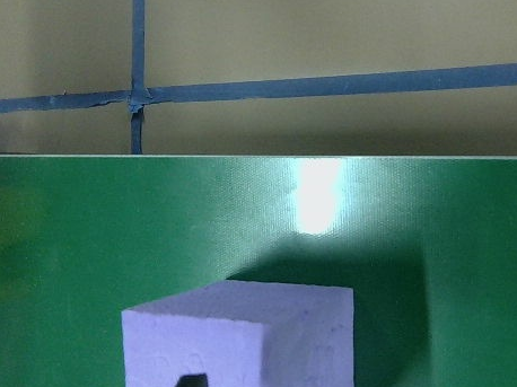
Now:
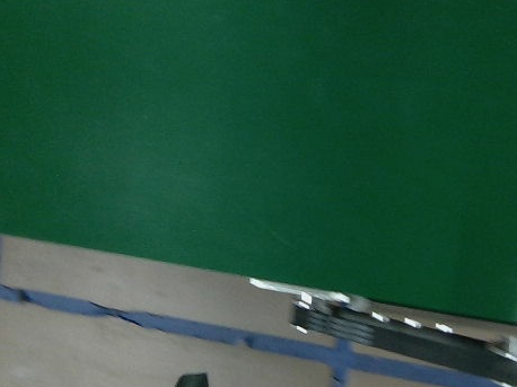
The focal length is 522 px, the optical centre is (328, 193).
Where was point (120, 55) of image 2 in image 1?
out of view
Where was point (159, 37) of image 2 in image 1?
out of view
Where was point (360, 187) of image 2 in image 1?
out of view
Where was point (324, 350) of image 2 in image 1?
out of view
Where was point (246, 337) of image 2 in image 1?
out of view
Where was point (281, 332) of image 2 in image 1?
out of view
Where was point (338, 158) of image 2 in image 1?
out of view
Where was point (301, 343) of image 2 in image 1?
out of view
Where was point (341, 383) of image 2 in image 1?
out of view
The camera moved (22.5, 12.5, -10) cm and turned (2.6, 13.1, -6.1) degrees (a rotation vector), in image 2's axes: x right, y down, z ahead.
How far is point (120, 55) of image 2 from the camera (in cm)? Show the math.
In image 1: out of view, so can't triangulate
Depth by eye: about 26.2 cm
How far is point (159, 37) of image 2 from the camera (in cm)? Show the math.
In image 1: out of view, so can't triangulate
Depth by eye: about 25.8 cm
